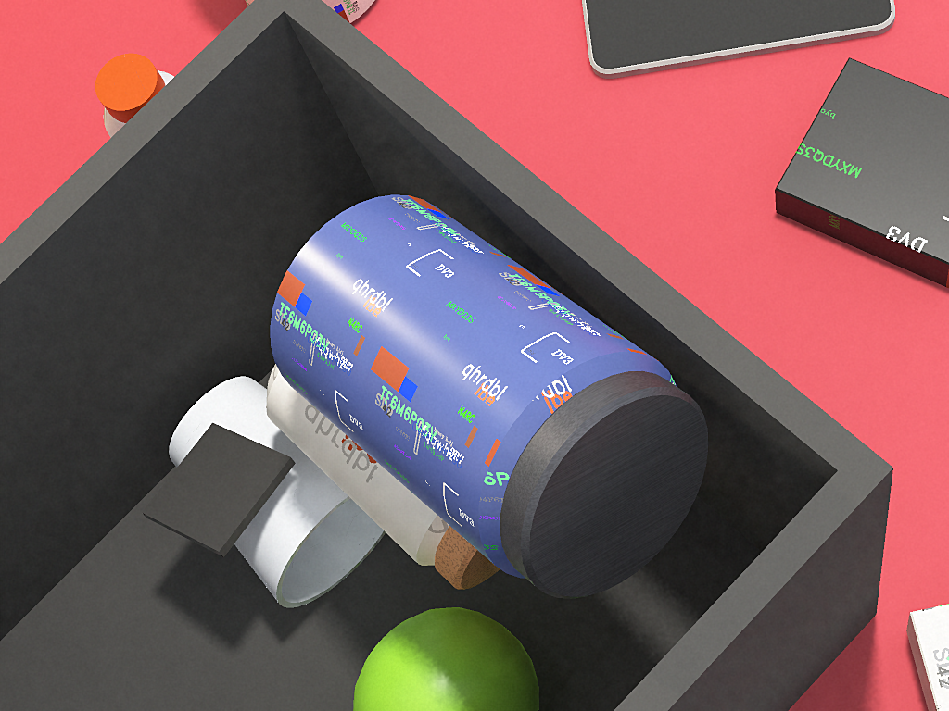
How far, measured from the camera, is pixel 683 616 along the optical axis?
830mm

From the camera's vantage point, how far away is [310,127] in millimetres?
786

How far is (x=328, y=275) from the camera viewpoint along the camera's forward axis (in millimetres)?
670

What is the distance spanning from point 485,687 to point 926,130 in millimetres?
329

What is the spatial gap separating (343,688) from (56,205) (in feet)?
0.878

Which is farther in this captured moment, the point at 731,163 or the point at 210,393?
the point at 731,163

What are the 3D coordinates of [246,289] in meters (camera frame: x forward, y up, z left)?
(0.836, 0.029, 0.101)

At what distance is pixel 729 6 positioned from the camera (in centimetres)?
92.5

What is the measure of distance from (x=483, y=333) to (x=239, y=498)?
0.675ft

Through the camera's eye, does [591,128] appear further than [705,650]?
Yes

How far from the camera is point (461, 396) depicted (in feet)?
2.020

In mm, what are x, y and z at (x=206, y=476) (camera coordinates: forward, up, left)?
(806, -52, 115)

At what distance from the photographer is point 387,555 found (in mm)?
863

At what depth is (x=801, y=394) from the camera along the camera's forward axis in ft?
2.065

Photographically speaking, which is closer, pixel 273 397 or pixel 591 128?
pixel 273 397

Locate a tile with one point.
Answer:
(218,489)

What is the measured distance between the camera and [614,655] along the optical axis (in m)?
0.829

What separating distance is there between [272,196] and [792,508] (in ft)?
0.843
